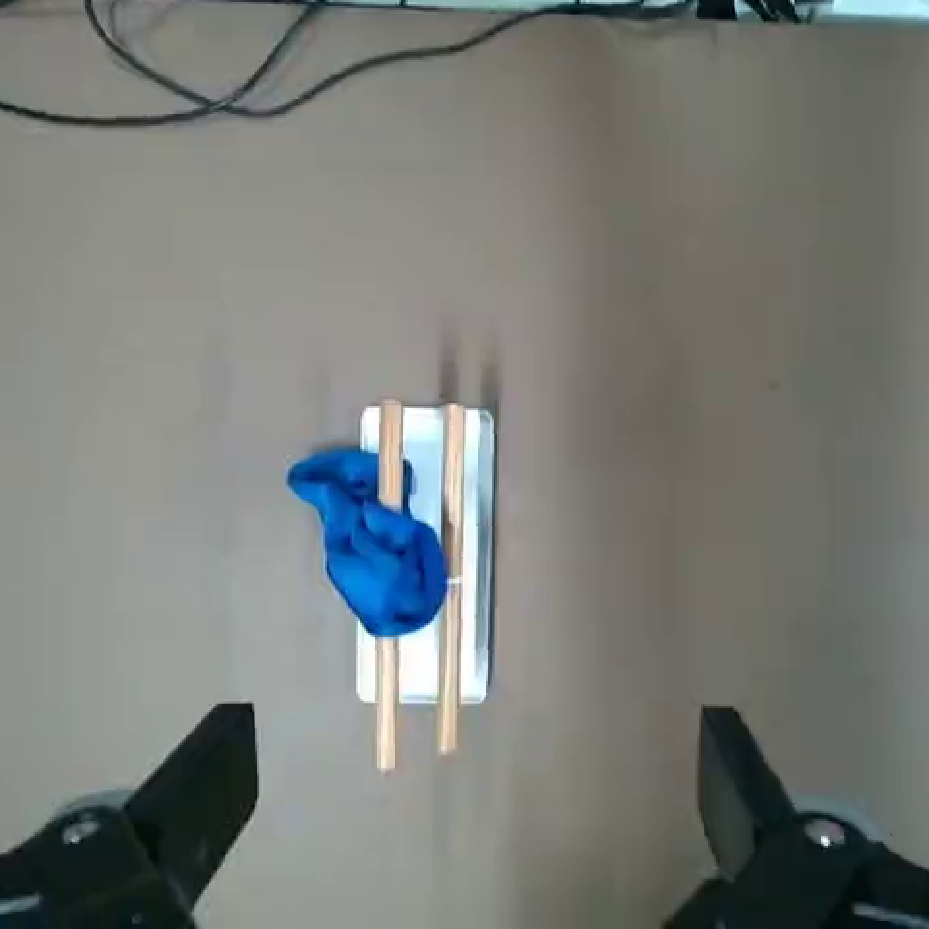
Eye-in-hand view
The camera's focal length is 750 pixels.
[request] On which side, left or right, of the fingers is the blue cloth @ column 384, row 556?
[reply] From what I can see, left.
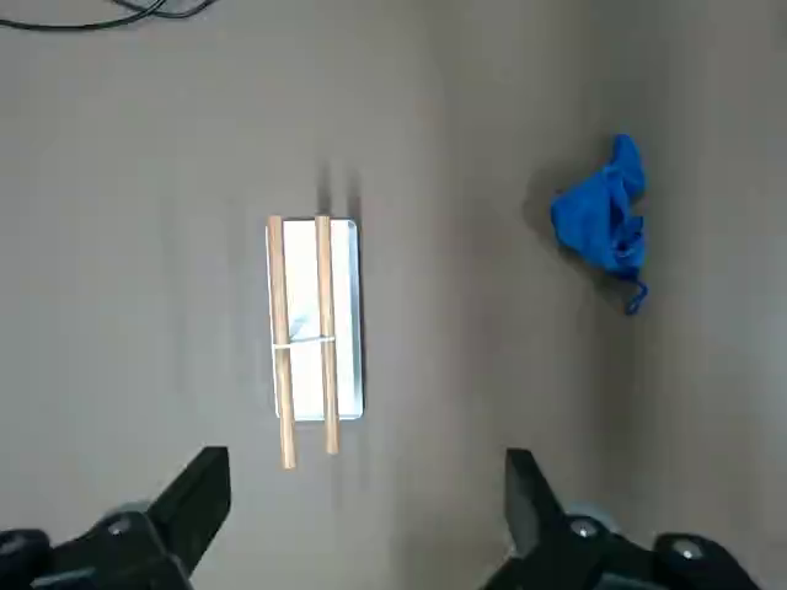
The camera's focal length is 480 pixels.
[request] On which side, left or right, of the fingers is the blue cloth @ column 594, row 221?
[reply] From what I can see, right.
